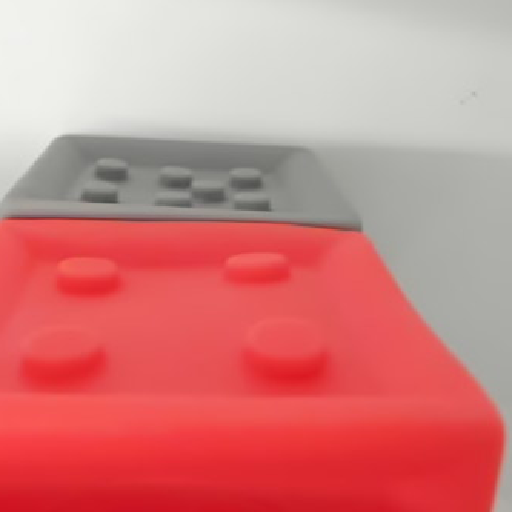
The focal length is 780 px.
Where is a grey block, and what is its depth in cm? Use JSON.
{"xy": [199, 186], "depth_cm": 13.5}
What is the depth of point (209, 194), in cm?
13.3
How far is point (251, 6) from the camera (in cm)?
15.3
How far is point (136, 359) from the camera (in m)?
0.07
